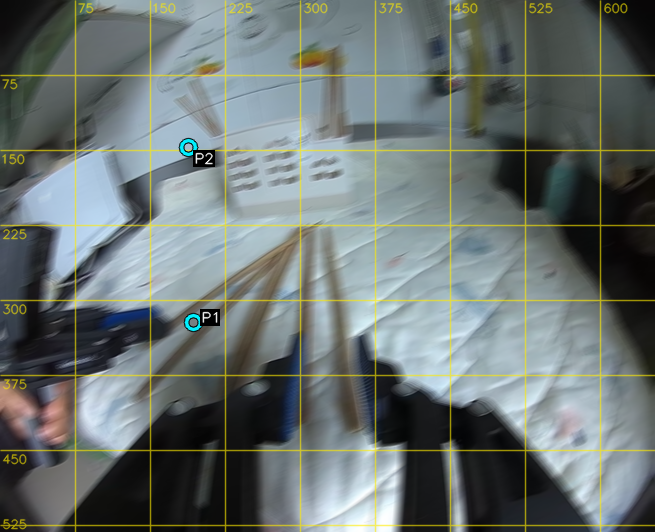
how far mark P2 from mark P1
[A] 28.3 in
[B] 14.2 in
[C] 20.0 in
C

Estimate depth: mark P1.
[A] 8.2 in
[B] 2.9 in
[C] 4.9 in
A

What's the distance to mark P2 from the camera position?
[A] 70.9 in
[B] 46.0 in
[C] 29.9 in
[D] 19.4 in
D

